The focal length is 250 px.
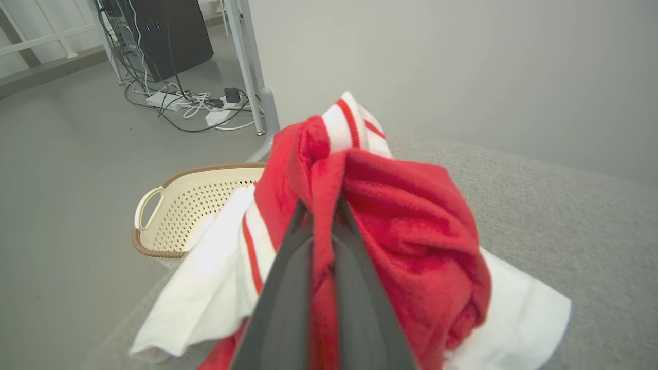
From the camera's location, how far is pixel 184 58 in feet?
4.810

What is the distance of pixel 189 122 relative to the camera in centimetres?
106.0

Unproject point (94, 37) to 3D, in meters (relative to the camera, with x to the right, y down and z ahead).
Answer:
(-1.774, -1.073, 1.792)

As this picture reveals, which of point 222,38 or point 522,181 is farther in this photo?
point 222,38

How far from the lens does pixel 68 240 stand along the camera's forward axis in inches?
25.62

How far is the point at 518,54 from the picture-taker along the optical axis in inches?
15.73

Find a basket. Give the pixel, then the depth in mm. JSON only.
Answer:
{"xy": [170, 206], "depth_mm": 562}

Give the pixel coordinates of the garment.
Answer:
(412,231)

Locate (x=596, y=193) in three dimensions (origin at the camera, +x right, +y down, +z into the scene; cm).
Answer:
(22.8, 1.3, 20.5)

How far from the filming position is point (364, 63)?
1.749ft

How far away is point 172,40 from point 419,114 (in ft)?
4.924

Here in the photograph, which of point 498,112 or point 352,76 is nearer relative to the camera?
point 498,112

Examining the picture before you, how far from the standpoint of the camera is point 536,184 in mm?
217

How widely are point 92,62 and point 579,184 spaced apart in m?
2.694

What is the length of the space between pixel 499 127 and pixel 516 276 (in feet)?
1.475

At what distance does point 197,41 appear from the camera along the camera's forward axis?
1.522 m

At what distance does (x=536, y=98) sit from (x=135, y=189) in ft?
3.439

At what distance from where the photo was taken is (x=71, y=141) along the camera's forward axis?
103.9 cm

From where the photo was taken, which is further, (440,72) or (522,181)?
(440,72)
